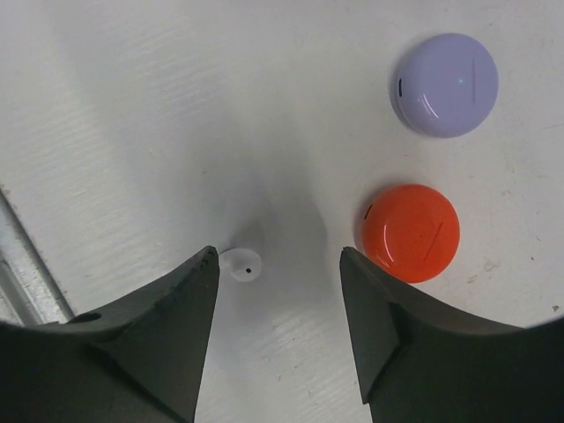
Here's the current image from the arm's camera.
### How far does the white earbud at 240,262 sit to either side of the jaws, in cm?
Close to 2.0cm left.

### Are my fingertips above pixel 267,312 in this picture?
Yes.

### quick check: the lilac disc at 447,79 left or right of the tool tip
The lilac disc at 447,79? right.

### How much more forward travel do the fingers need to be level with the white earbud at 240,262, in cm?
About 0.7cm.

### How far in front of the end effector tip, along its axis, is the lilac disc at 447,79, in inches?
2.7in ahead.

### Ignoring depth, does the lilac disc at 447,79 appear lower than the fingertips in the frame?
No.

